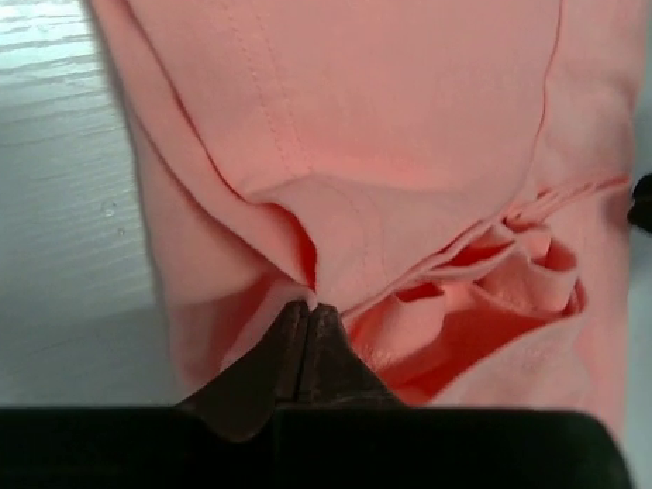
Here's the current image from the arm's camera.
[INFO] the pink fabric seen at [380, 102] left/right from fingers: right: 21 mm
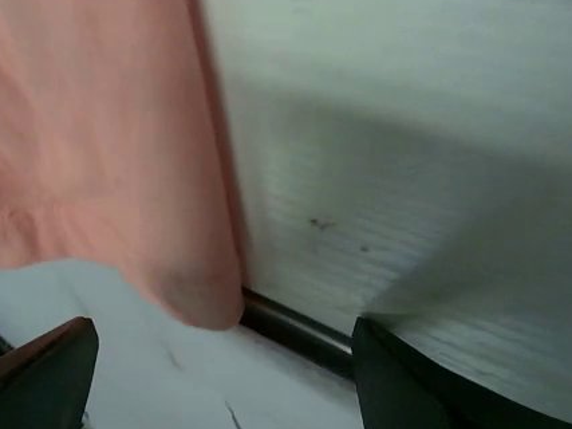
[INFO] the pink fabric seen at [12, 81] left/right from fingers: left: 67 mm
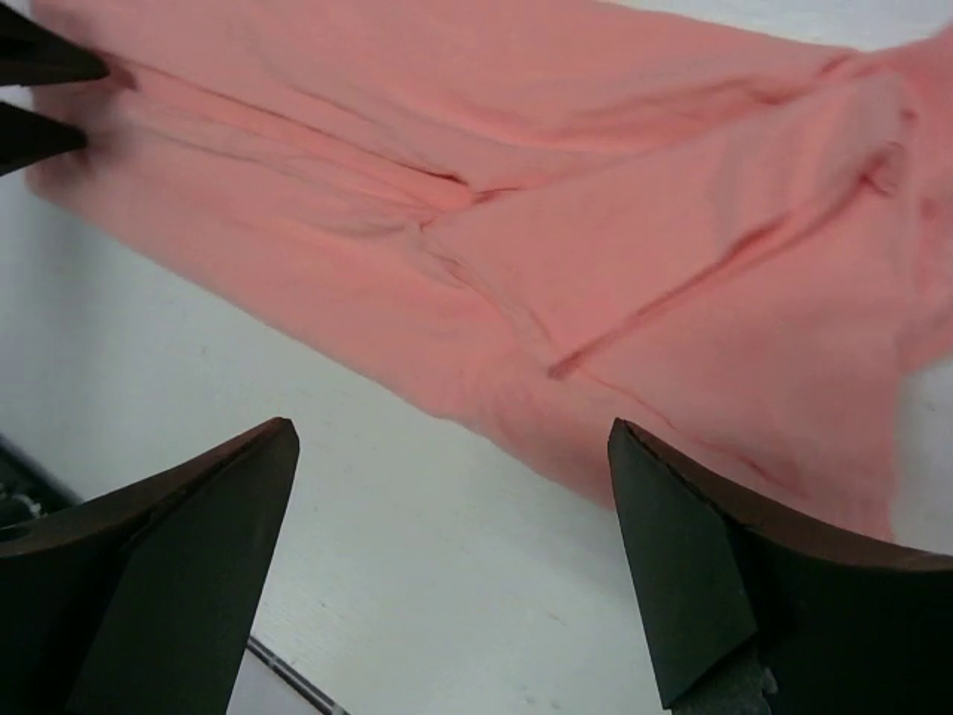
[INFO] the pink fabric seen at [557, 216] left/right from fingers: right: 43 mm
